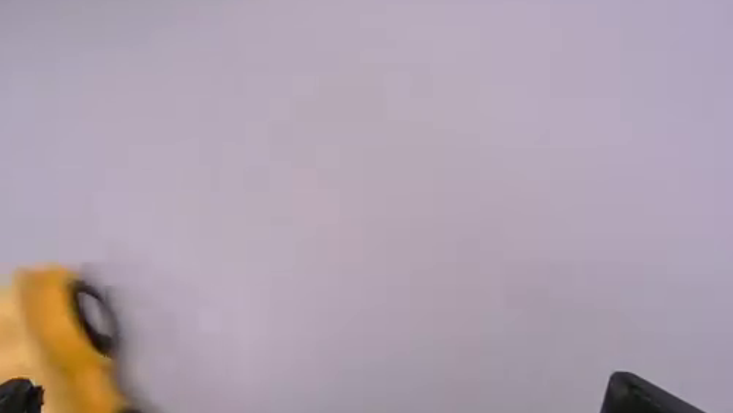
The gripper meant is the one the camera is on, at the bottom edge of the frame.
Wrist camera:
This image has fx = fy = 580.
Question: State the lateral offset of the yellow car seen at column 44, row 330 with respect to the gripper tips. Use metres.
Answer: For the yellow car seen at column 44, row 330: 0.088 m left.

Question: How far must you still advance to be level with the yellow car seen at column 44, row 330, in metres?
Answer: About 0.075 m, forward only.

